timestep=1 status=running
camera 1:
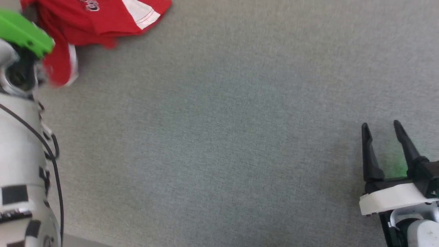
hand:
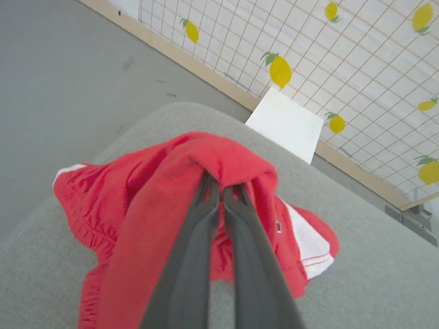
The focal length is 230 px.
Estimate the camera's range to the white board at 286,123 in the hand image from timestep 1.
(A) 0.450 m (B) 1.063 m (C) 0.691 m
(C) 0.691 m

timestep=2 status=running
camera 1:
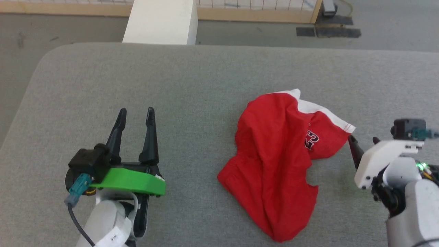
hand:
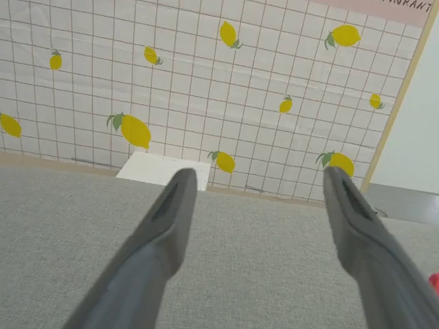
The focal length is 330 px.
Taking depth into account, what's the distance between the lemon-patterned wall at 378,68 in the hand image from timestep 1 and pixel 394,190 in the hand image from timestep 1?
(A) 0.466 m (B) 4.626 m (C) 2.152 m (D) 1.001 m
(A) 0.466 m

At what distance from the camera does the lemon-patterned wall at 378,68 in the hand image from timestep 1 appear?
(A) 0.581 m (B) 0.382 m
(A) 0.581 m

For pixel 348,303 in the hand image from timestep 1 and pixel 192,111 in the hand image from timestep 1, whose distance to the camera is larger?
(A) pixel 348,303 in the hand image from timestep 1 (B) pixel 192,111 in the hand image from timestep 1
(B) pixel 192,111 in the hand image from timestep 1

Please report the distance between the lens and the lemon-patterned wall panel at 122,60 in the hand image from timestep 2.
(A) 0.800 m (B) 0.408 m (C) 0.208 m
(A) 0.800 m

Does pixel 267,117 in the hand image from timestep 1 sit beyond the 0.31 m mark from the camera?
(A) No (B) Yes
(B) Yes

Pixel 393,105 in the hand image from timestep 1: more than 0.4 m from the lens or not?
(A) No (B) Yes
(B) Yes

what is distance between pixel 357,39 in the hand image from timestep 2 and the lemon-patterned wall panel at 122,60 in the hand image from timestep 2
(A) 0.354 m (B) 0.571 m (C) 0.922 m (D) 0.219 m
(B) 0.571 m

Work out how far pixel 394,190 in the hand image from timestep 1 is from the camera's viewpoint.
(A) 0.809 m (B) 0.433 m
(A) 0.809 m

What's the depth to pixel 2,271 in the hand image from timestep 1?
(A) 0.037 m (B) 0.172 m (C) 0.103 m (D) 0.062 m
(B) 0.172 m

